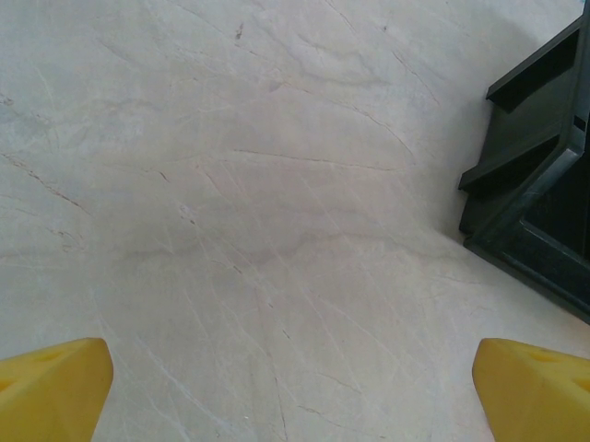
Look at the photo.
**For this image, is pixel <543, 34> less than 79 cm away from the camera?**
Yes

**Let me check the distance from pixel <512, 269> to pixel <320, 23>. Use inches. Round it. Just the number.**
8

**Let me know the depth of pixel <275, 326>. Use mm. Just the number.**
174

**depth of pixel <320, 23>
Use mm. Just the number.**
247

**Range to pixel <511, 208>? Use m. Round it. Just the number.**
0.18

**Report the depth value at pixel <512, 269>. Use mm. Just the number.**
193

